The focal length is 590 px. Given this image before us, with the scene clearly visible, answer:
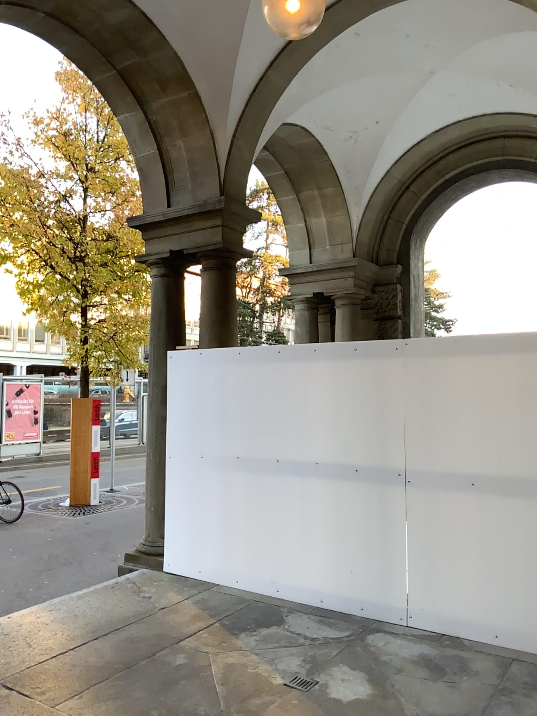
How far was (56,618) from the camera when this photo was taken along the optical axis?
14.5 feet

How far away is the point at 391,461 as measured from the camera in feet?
14.7

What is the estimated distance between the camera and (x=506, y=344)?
4.10 meters

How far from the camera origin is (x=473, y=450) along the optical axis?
4.16 meters

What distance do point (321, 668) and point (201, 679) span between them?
724mm

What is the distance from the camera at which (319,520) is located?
477 cm

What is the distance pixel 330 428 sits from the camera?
479 centimetres

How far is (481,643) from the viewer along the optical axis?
3949 millimetres

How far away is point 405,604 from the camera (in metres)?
4.32

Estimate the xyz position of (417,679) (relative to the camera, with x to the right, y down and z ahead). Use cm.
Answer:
(87, 192, 345)

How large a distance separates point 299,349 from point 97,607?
2583mm

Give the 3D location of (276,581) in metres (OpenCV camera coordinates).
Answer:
(0.08, 1.91, 4.89)

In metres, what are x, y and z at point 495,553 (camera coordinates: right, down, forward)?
(1.54, 1.38, 4.01)

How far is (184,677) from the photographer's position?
11.4ft

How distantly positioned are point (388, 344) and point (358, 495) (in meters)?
1.20
